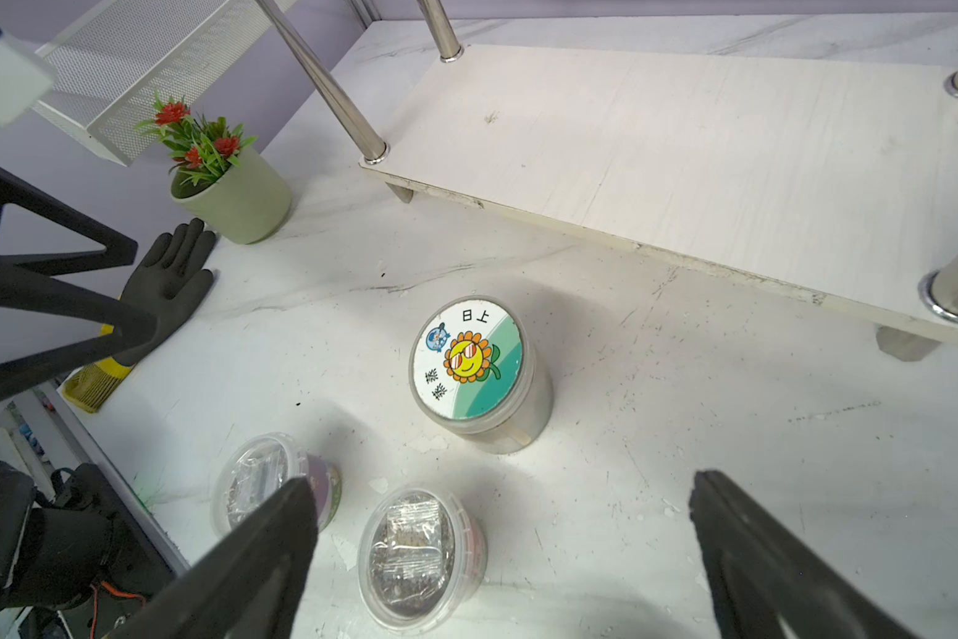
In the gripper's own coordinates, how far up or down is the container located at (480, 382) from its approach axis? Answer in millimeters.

down: 91

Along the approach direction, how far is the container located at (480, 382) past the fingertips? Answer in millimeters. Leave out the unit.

137

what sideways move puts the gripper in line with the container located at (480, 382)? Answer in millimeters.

left: 14

